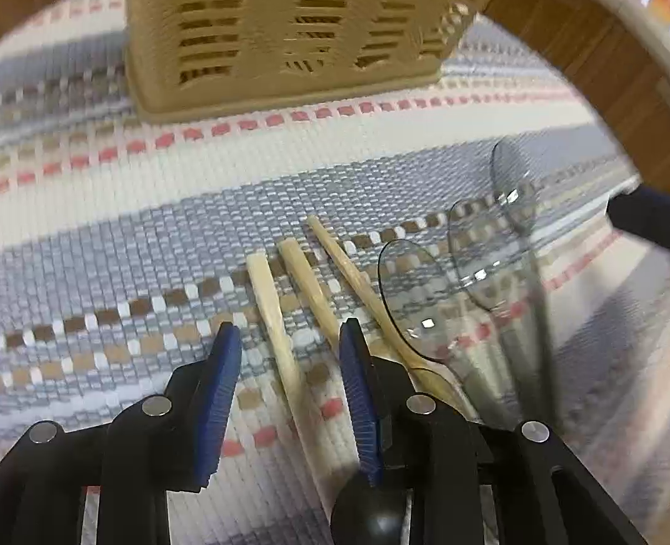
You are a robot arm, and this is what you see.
Relative to the camera, point (440, 91) sits at a depth of eight inches.
Relative to the camera, the striped mat at (43, 224) sits at a depth of five inches.
Relative to the camera, point (64, 215) sits at a depth of five inches.
Relative to the camera, point (28, 316) sits at a depth of four inches.
Relative to the camera, point (349, 126) sits at a depth of seven inches.
